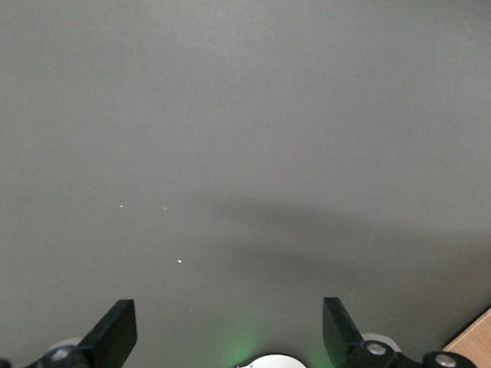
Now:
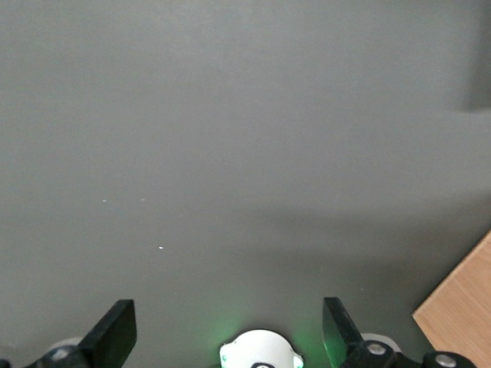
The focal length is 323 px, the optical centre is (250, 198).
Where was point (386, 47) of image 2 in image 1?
[450, 66]
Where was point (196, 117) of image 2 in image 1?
[233, 123]
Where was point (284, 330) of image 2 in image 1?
[303, 356]
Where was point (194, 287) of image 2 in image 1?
[211, 305]
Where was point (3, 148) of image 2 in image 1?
[11, 140]
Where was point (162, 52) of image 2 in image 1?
[203, 49]
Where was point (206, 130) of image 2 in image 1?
[243, 139]
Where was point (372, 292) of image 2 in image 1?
[402, 322]
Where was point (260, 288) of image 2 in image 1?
[282, 310]
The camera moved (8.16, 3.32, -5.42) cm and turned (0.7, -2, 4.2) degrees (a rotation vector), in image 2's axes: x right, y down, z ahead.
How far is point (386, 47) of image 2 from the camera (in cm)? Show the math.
Same point in image 1: (450, 66)
Lens distortion: small
Corrected for the turn = (450, 66) rotated by (-0.7, 2, -4.2) degrees = (454, 53)
Disparity in x = 454 - 386 = 68 px
Pixels from centre = 454 - 250 = 204 px
Depth = (focal length · move right - pixels from centre · move ahead) / disparity = (323 · 8.16 - 204 · (-5.42)) / 68 = (2635.68 - (-1105.68)) / 68 = 3741.36 / 68 = 55.0 cm
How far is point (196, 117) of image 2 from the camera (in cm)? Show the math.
Same point in image 1: (233, 123)
Lens distortion: small
Corrected for the turn = (233, 123) rotated by (-0.7, 2, -4.2) degrees = (239, 128)
Disparity in x = 239 - 196 = 43 px
Pixels from centre = 239 - 250 = -11 px
Depth = (focal length · move right - pixels from centre · move ahead) / disparity = (323 · 8.16 - (-11) · (-5.42)) / 43 = (2635.68 - 59.62) / 43 = 2576.06 / 43 = 59.9 cm
